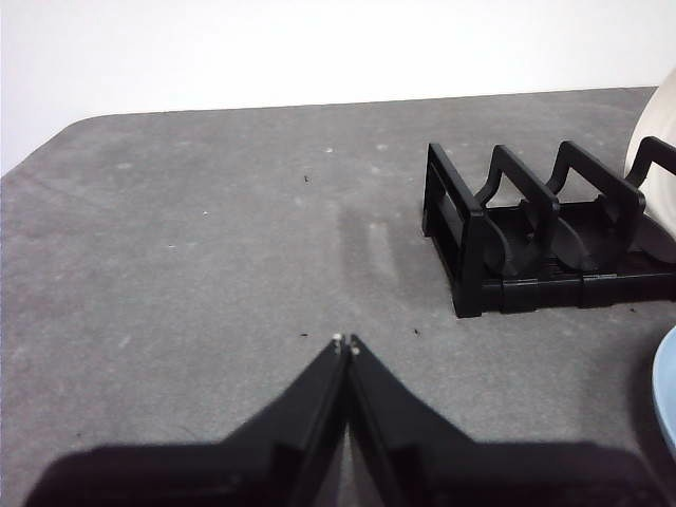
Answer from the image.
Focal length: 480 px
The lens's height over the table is 21.0 cm.
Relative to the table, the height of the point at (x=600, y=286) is 1.6 cm.
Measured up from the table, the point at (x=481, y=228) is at 6.6 cm.
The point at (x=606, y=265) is 2.6 cm above the table.
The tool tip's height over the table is 11.5 cm.
